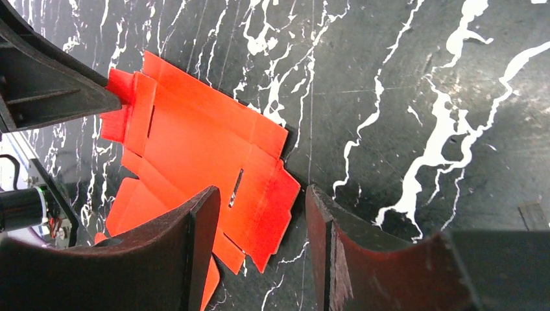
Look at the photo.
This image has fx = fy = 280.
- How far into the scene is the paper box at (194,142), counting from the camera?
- About 23.4 cm.
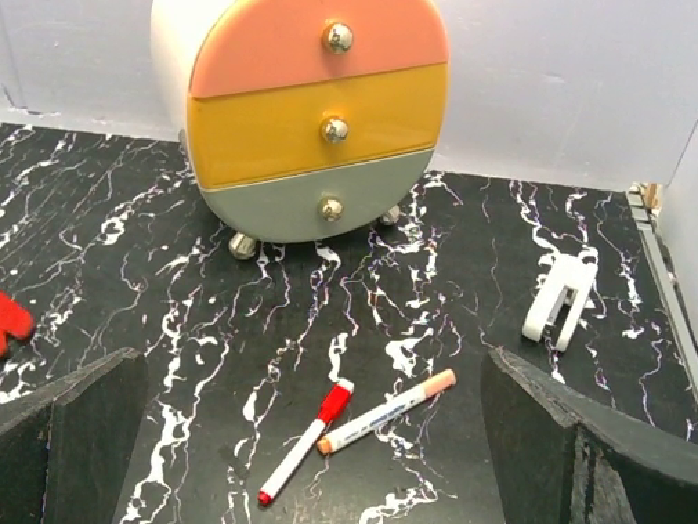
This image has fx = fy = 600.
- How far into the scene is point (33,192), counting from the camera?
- About 63.7 cm.
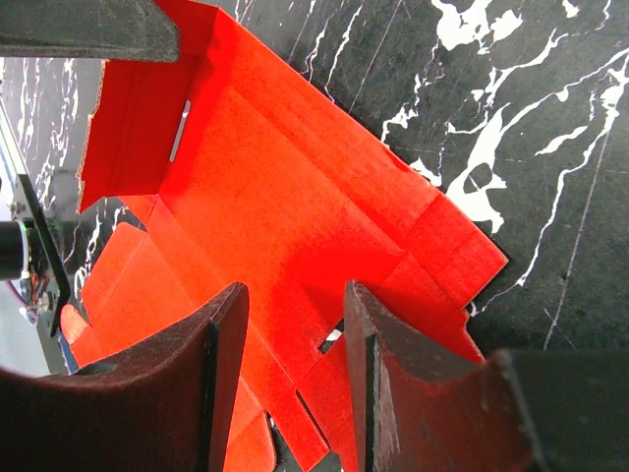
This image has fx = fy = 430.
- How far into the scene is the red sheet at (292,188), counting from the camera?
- About 17.0 cm.
